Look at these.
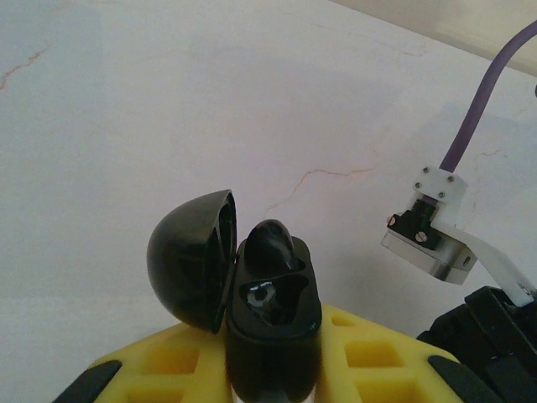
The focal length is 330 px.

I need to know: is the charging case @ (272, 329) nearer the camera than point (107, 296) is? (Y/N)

Y

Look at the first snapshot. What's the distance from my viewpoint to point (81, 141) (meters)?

0.203

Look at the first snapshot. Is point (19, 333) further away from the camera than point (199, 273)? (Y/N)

Y

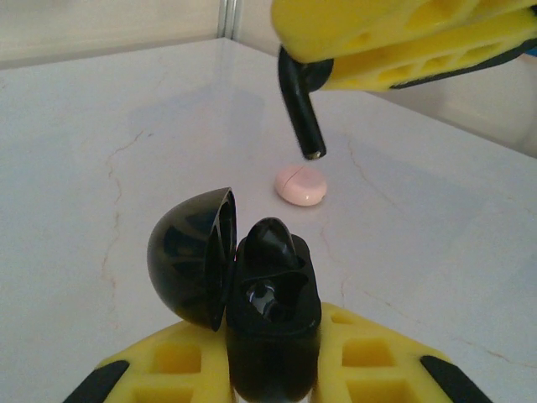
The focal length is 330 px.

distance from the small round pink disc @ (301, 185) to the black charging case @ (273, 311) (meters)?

0.233

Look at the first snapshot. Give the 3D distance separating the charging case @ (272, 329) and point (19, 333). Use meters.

0.144

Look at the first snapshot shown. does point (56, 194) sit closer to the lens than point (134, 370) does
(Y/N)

N

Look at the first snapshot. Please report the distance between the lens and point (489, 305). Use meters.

0.122

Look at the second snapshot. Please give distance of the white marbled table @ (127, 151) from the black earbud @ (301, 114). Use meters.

0.289

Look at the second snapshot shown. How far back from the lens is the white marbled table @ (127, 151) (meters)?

0.323

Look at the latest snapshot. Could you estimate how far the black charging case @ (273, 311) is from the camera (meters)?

0.072

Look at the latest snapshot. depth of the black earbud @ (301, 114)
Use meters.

0.076

